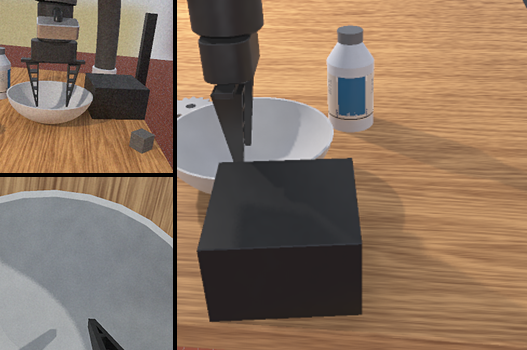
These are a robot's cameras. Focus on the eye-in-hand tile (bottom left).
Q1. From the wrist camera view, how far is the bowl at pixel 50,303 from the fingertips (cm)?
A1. About 2.1 cm

